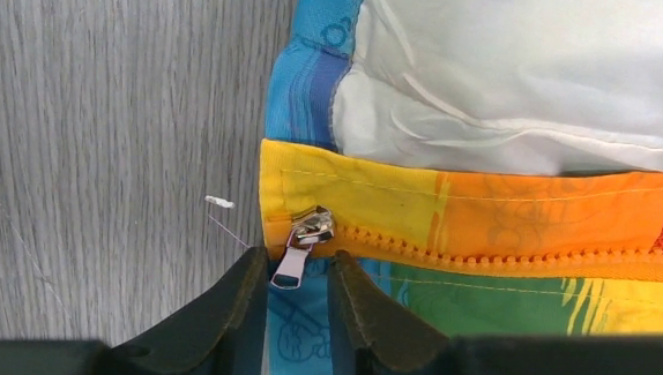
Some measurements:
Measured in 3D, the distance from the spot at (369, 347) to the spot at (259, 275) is 49mm.
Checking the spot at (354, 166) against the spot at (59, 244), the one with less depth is the spot at (354, 166).
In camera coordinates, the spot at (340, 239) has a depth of 140mm.
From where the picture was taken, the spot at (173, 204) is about 144mm away.
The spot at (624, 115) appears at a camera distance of 94mm.
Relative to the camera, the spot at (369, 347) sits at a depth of 75mm.
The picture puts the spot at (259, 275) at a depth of 118mm.
